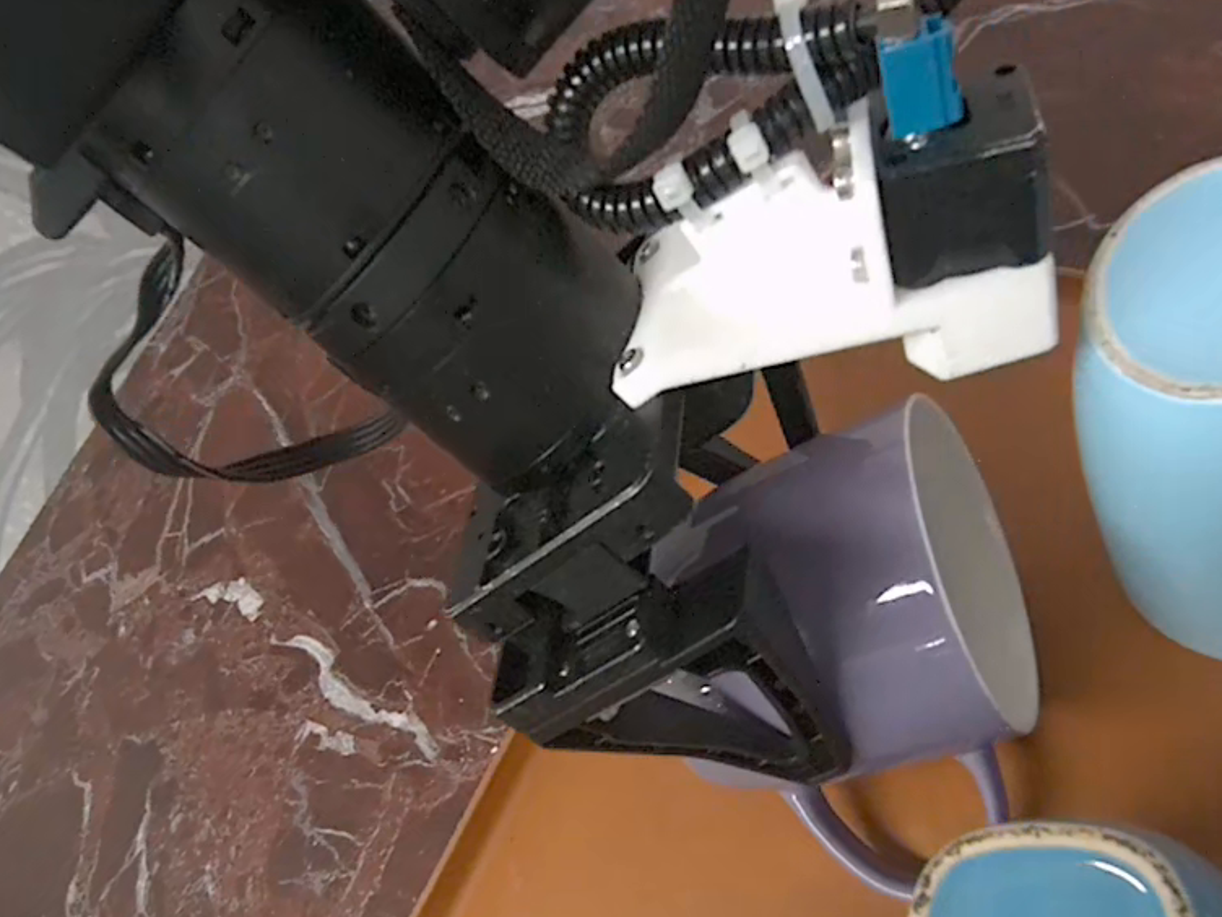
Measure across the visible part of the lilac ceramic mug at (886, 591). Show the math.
Physical size ≈ 8.6 cm
Endpoints: (773, 460), (1012, 737)
Size in the image = √((1012 - 773)² + (737 - 460)²) = 366 px
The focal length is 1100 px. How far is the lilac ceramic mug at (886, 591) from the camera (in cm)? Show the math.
Distance from the camera = focal length · physical size / size in the image = 1100 · 8.6 / 366 = 25.8 cm
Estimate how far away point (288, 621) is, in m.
0.498
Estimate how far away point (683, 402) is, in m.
0.230
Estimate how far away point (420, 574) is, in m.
0.469
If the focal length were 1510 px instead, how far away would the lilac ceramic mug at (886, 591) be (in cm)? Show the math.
Distance from the camera = focal length · physical size / size in the image = 1510 · 8.6 / 366 = 35.5 cm
